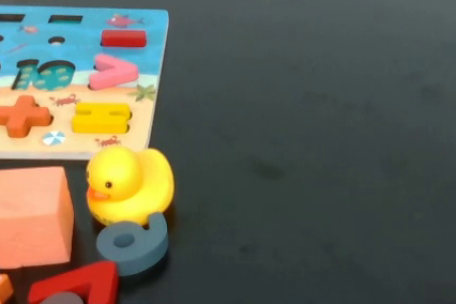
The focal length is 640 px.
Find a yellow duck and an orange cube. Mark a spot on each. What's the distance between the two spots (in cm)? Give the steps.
Yellow duck: at (130, 185), depth ≈ 33.2 cm
Orange cube: at (28, 215), depth ≈ 30.7 cm
Offset in the image plane ≈ 4.6 cm
Depth offset = 33.2 − 30.7 = 2.5 cm
Straight-line distance = √(offset in the image plane² + depth offset²) = √(4.6² + 2.5²) = 5.2 cm
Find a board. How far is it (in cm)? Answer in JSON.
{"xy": [151, 64], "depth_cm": 45.4}
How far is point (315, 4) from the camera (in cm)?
53.1
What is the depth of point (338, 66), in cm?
46.7
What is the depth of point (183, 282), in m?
0.33
